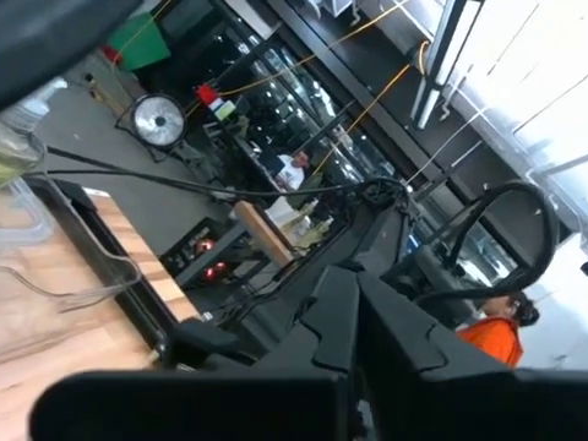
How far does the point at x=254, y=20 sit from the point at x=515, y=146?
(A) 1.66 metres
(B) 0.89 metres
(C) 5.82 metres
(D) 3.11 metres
D
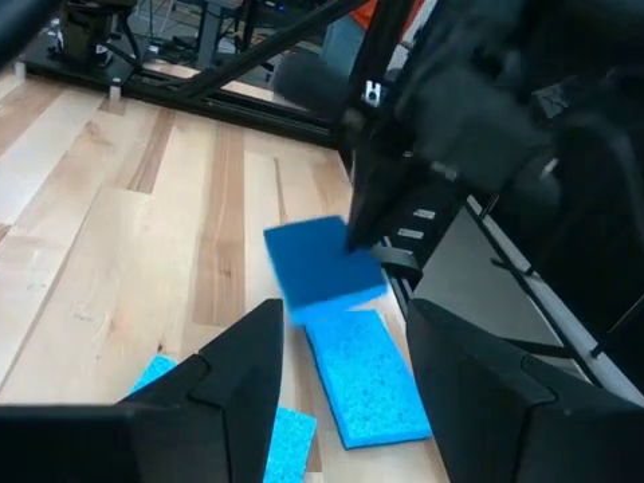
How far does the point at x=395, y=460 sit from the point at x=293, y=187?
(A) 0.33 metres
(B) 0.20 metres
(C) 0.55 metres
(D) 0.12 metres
A
